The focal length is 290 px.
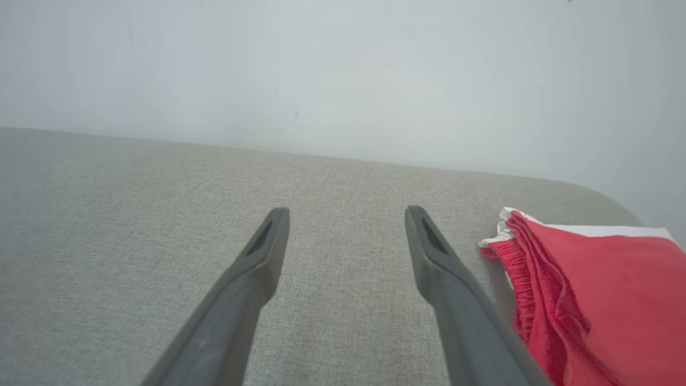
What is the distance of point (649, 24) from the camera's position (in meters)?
0.361

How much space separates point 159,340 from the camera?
173 millimetres

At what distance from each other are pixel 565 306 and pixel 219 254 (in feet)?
0.755

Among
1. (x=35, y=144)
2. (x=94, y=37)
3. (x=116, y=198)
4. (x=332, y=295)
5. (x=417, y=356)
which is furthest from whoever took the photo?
(x=94, y=37)

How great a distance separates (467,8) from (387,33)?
11.1cm

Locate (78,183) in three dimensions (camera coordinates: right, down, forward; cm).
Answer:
(-26.7, -1.0, 29.6)

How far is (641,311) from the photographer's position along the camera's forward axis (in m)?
0.160

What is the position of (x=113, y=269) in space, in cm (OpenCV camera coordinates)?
(-16.7, 5.6, 21.2)

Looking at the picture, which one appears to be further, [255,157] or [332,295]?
[255,157]

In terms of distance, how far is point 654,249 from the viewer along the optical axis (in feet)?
0.633

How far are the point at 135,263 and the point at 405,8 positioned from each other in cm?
43.4

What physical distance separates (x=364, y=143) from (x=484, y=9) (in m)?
0.258

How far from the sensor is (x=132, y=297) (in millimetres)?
195

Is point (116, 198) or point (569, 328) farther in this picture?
point (116, 198)

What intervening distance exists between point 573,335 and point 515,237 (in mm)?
90

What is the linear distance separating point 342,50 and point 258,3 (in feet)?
0.442

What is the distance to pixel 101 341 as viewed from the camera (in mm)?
171

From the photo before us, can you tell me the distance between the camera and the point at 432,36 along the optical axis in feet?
1.372

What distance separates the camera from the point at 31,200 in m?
0.269

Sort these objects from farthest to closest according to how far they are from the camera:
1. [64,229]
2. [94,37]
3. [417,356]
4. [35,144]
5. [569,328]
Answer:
[94,37] > [35,144] > [64,229] > [417,356] > [569,328]

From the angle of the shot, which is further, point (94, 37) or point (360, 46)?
point (94, 37)

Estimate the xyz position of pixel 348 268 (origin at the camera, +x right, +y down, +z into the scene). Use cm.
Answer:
(0.4, 5.8, 22.0)

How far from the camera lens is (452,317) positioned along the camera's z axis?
0.068 metres
